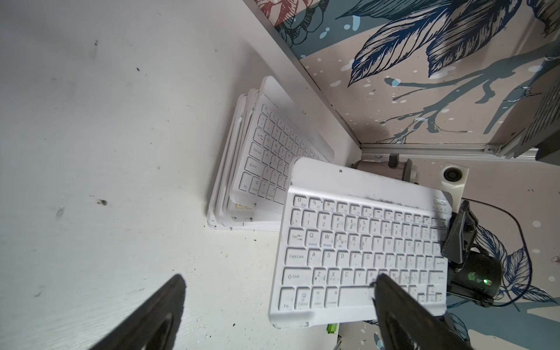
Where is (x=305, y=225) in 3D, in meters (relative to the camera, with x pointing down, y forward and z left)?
(0.046, 0.181, -0.025)

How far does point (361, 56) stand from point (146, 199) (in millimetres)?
429

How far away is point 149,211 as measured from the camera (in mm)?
189

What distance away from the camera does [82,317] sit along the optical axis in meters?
0.156

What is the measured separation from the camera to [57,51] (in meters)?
0.134

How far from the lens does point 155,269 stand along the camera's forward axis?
0.197 metres

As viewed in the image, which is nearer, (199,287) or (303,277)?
(303,277)

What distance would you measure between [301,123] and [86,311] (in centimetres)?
30.1

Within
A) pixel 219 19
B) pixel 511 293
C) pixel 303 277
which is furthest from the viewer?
pixel 511 293

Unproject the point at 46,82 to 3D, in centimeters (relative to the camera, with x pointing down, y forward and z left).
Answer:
(-5.5, 13.1, 15.5)

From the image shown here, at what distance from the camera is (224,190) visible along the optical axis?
223 millimetres

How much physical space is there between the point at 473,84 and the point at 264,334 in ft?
2.052

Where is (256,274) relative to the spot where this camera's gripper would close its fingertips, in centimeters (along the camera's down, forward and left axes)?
(11.1, 23.1, 3.7)

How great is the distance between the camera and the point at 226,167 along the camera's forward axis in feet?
0.742

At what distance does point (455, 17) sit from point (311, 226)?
367 millimetres

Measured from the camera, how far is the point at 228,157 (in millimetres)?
228

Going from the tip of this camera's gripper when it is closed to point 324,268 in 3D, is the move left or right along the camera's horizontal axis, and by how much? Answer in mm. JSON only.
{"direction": "right", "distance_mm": 43}

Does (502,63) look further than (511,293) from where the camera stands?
No

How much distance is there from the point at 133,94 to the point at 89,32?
0.044m

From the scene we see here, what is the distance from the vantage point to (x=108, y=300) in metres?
0.168

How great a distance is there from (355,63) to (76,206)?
473 millimetres

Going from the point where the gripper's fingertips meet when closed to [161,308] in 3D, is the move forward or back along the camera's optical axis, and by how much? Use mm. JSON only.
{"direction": "back", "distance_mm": 20}

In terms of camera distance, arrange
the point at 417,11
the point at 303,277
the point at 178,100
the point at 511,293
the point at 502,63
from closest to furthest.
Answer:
the point at 303,277 → the point at 178,100 → the point at 417,11 → the point at 502,63 → the point at 511,293

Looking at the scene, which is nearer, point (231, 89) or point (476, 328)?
point (231, 89)

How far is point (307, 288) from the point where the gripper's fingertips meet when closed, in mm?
99

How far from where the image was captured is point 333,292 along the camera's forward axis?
18.7 centimetres

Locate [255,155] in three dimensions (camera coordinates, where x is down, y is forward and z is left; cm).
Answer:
(-1.7, 23.0, 2.8)
